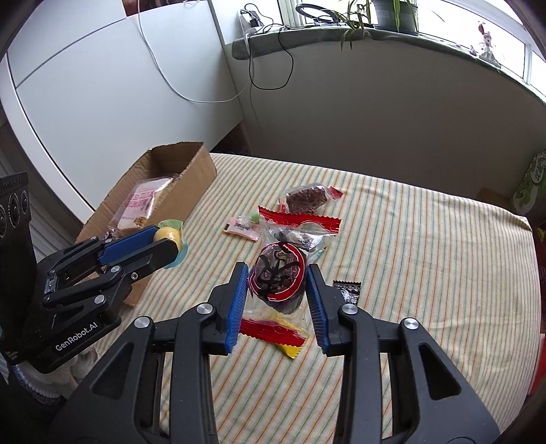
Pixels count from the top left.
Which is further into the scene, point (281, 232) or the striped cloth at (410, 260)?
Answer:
The striped cloth at (410, 260) is the farther one.
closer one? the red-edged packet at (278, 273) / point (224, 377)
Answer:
The red-edged packet at (278, 273) is in front.
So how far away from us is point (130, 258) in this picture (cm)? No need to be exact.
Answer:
Roughly 11 centimetres.
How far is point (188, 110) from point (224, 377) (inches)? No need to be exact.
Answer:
About 25 inches.
